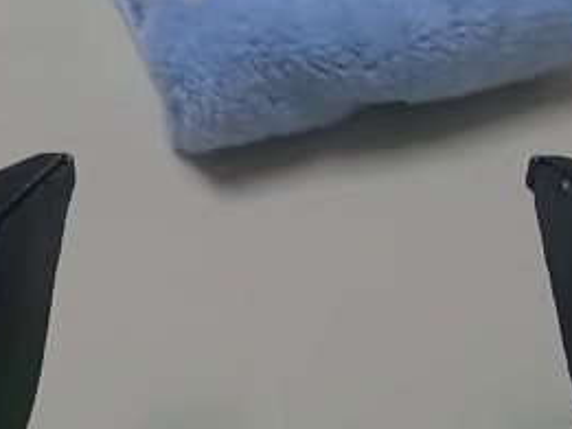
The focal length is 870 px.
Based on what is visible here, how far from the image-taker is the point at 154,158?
0.675 feet

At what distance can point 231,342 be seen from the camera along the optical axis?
17.6cm

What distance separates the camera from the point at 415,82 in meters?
0.20

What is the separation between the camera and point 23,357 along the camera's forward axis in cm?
10.1

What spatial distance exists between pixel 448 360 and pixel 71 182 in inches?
3.61

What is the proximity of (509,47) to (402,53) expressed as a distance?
2.9 cm

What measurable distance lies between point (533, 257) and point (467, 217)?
0.02m

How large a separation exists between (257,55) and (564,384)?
3.55 inches

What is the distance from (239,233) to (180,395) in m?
0.04

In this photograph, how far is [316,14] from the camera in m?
0.19

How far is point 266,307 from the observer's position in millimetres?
182

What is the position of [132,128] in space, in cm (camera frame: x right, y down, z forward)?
(-3.8, -2.1, 21.2)

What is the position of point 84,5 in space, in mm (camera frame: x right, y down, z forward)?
(-58, -60, 242)

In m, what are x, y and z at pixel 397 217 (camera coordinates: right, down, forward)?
(0.025, 0.000, 0.201)

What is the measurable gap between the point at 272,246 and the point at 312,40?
0.05 m

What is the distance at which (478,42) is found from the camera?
0.666 feet

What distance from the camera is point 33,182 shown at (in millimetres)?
106

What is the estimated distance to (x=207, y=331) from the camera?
177mm
